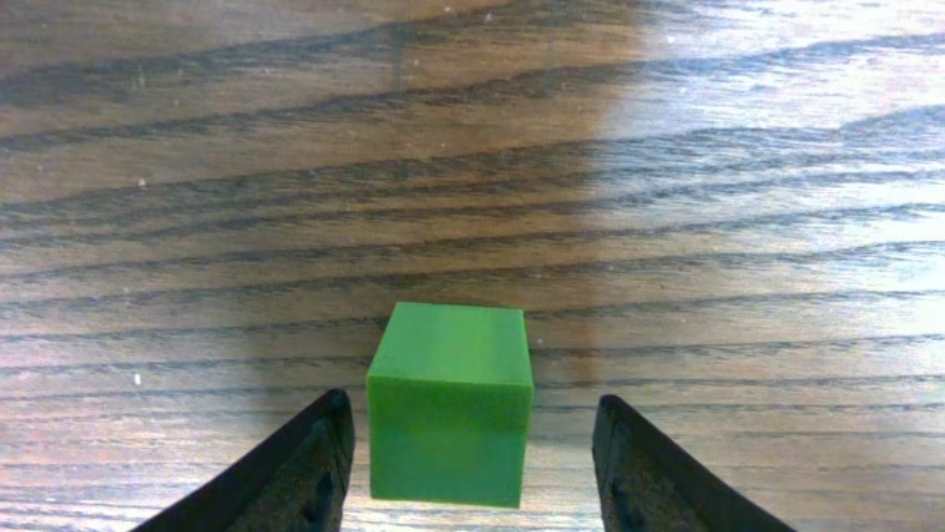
Measure the width of the green cube located at (451, 386) from the image.
A) 4.3cm
B) 2.6cm
B

